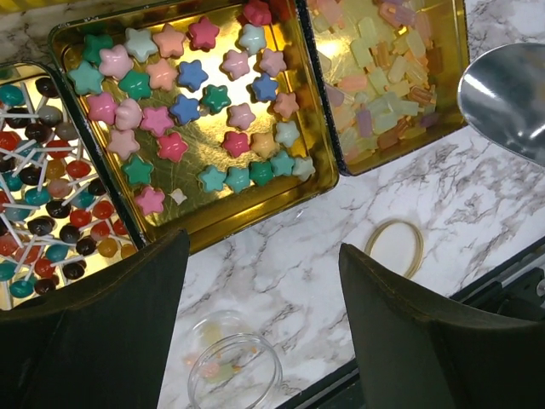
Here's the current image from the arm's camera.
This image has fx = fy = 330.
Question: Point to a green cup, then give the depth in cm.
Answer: I'd need a view that shows the green cup, and this one doesn't.

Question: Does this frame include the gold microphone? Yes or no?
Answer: no

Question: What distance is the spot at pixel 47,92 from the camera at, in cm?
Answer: 22.9 cm

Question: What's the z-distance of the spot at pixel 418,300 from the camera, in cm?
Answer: 8.1 cm

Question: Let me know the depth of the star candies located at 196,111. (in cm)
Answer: 26.9 cm

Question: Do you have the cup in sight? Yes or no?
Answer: yes

